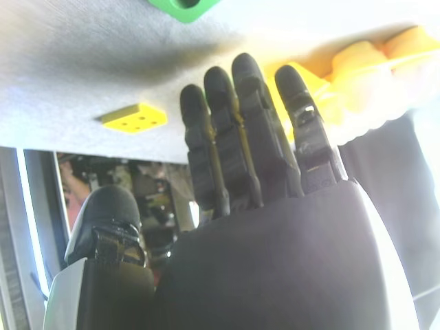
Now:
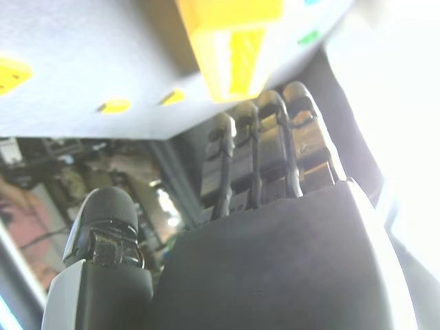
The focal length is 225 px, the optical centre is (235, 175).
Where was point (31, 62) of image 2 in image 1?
[168, 110]
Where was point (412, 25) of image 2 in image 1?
out of view
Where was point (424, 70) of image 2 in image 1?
out of view
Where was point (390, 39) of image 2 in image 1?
out of view
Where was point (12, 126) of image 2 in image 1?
[117, 149]
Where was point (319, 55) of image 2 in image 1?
[401, 120]
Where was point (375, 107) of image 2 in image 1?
out of view
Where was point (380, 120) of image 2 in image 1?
out of view
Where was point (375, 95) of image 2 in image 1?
out of view
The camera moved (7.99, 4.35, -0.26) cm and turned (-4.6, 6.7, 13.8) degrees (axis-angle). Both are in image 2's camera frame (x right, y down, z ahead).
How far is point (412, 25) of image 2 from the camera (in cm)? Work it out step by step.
Match in image 1: out of view, so can't triangulate
Estimated depth ≈ 36.0 cm
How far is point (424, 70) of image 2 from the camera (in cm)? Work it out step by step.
Match in image 1: out of view, so can't triangulate
Estimated depth ≈ 38.6 cm
